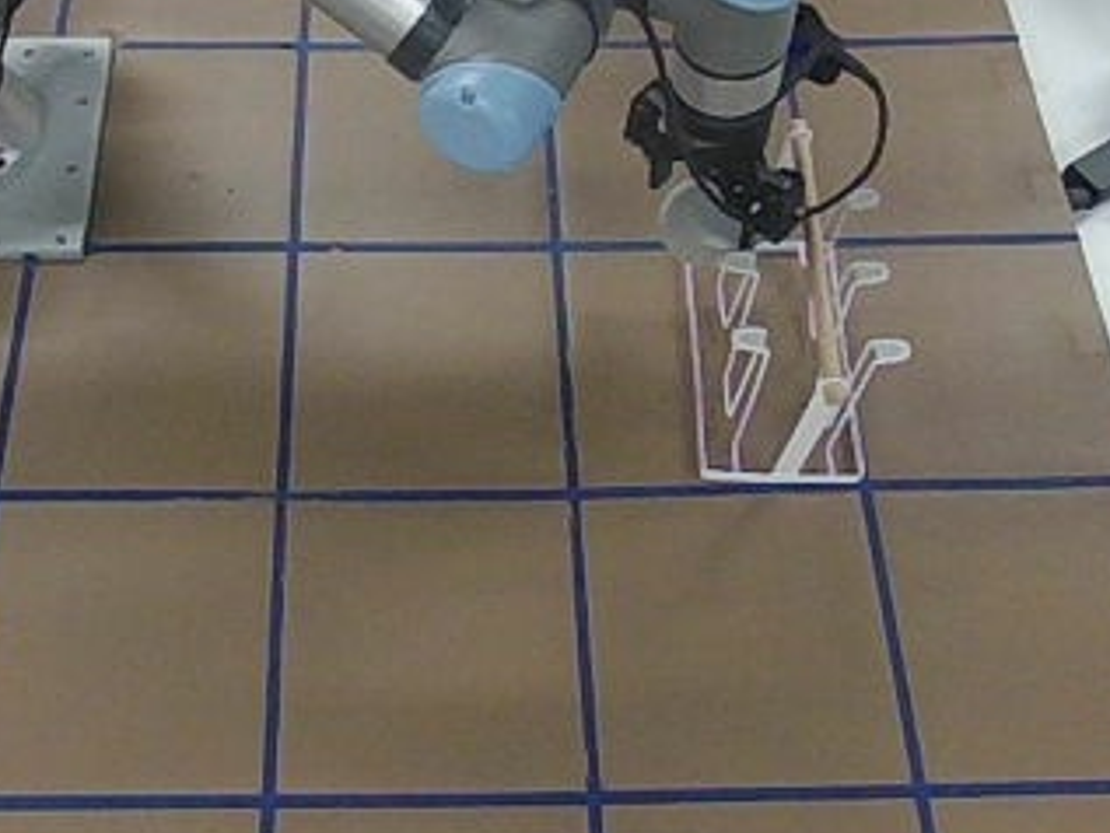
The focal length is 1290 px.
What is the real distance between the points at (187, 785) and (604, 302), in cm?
52.8
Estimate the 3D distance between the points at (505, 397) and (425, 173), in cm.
24.3
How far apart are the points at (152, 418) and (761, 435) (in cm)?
51.2
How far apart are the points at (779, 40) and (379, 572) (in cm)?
50.6
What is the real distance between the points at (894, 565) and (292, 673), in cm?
48.2
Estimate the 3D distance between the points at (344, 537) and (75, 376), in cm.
28.0
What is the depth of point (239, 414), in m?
1.098
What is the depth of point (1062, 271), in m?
1.161
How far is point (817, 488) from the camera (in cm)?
105.9
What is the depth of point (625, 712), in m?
0.975
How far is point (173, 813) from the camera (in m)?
0.940
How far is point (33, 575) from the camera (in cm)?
103.1
